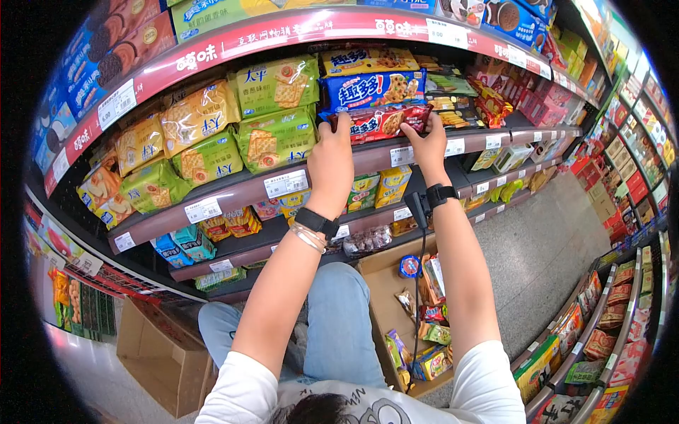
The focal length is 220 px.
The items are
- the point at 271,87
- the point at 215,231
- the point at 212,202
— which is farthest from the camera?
the point at 215,231

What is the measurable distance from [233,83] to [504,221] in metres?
1.523

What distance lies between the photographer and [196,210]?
340 mm

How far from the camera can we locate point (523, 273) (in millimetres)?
1024

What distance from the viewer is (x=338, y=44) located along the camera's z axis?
339 mm

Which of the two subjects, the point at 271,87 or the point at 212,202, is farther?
the point at 212,202

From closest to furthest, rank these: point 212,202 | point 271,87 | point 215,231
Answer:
point 271,87, point 212,202, point 215,231

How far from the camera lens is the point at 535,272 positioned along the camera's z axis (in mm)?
1015

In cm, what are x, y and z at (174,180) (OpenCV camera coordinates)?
(-33.2, -5.7, 29.7)

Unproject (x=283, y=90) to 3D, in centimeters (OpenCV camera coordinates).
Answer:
(-11.6, -19.8, 30.1)

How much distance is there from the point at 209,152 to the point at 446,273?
1.466ft

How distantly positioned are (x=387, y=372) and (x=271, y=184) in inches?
28.02

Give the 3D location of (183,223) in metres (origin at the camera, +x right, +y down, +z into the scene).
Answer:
(-0.345, 0.024, 0.340)

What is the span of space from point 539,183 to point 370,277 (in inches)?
51.73

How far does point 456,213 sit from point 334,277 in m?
0.304

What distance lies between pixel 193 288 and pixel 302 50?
940 mm

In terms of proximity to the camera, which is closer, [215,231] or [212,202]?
[212,202]

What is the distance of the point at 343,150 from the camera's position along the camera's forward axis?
30.5 cm

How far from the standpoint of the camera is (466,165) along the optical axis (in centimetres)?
80.0

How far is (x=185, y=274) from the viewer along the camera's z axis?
547mm

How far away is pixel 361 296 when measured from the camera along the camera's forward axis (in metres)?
0.500

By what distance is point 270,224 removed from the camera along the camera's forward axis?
0.659 metres
